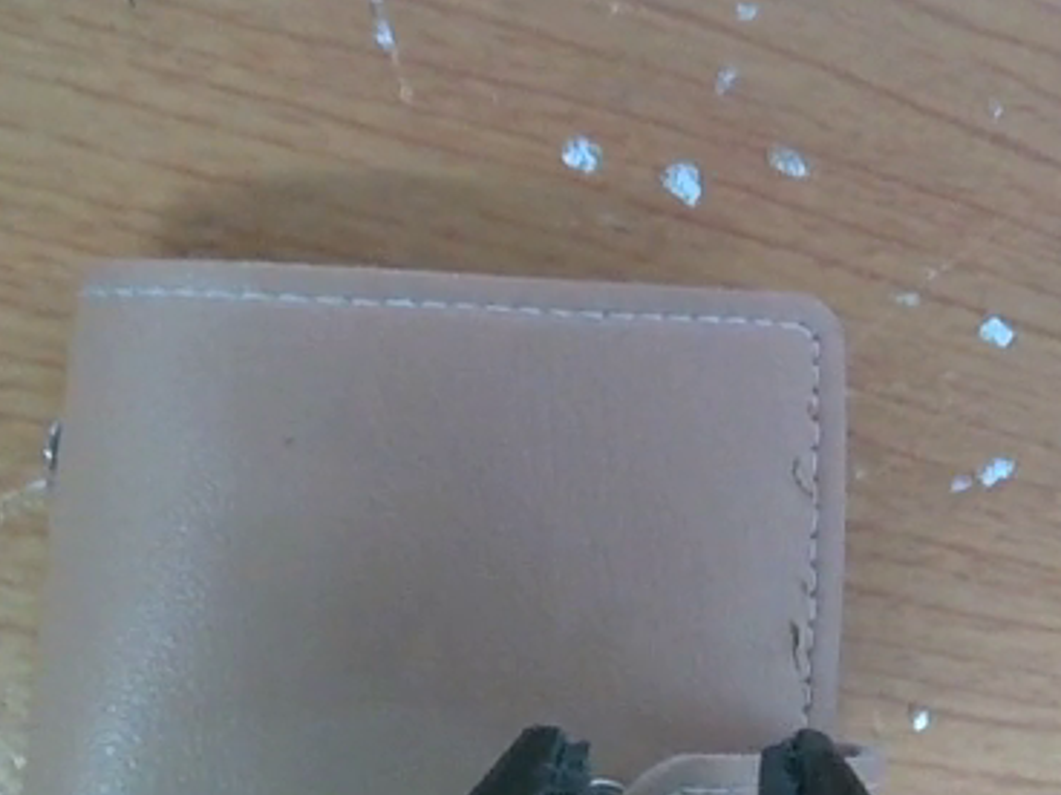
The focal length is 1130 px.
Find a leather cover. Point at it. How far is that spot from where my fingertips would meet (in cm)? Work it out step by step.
Where the fingertips would meet: pixel (688, 779), depth ≈ 9.6 cm
Leather cover: pixel (387, 517), depth ≈ 10.0 cm
Forward = object depth - fingertip depth = 10.0 - 9.6 = 0.4 cm
Right of the fingertips ≈ -2.7 cm
Down from the fingertips ≈ -2.2 cm
Straight-line distance = √(forward² + right² + down²) = √(0.4² + (-2.7)² + (-2.2)²) = 3.5 cm
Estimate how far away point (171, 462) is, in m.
0.097
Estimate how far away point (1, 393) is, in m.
0.110
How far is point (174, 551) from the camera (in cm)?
9.6
